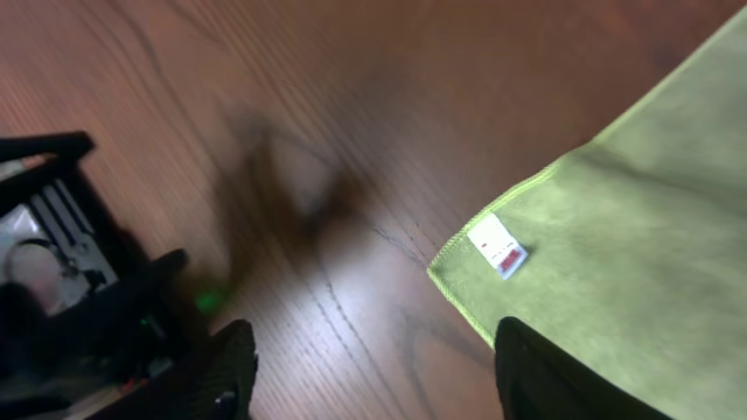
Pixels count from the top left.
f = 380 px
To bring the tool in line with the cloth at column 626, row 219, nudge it right.
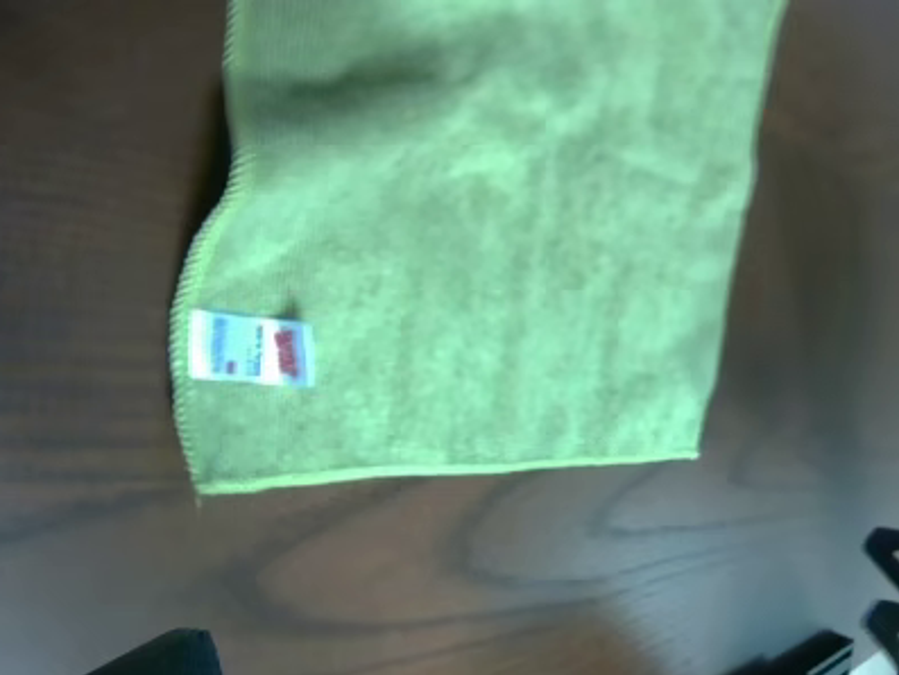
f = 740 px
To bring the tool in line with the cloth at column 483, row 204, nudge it left.
